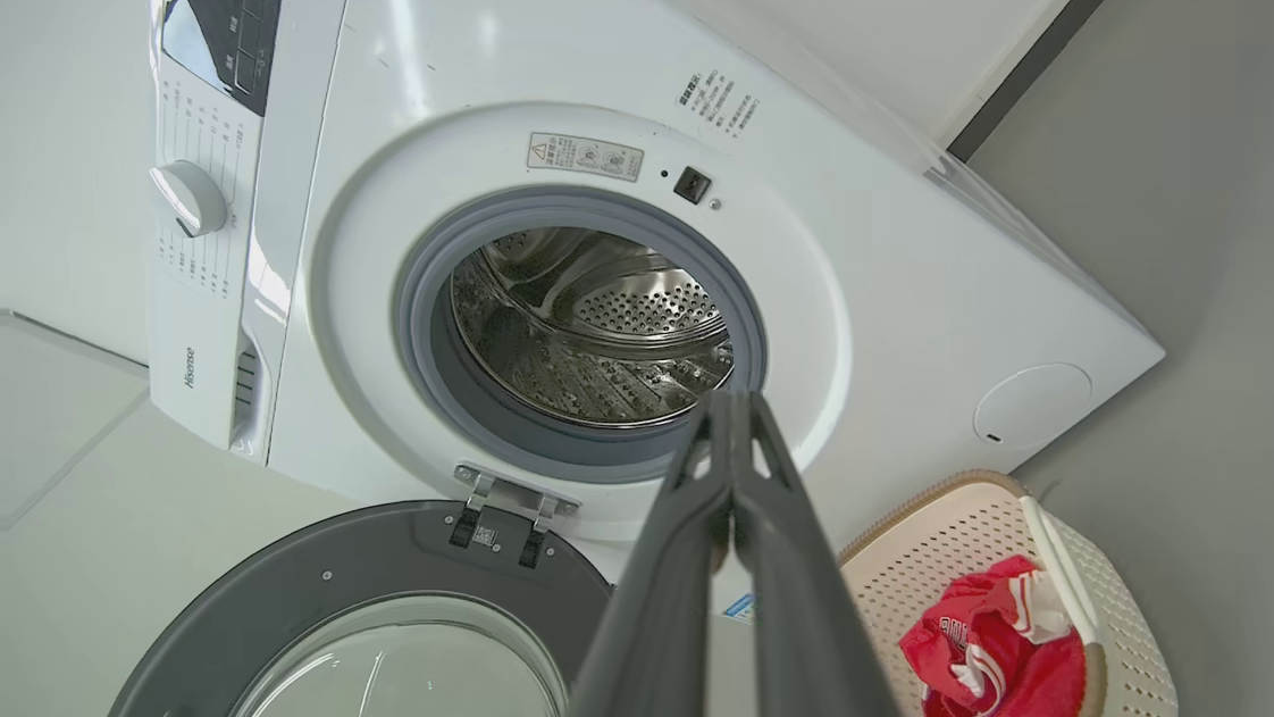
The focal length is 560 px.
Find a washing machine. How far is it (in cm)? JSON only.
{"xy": [618, 257], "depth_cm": 87.1}
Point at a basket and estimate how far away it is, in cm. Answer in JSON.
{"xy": [977, 520], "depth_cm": 55.3}
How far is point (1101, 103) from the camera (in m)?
0.76
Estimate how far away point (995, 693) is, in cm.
46.1
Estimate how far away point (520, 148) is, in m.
0.41
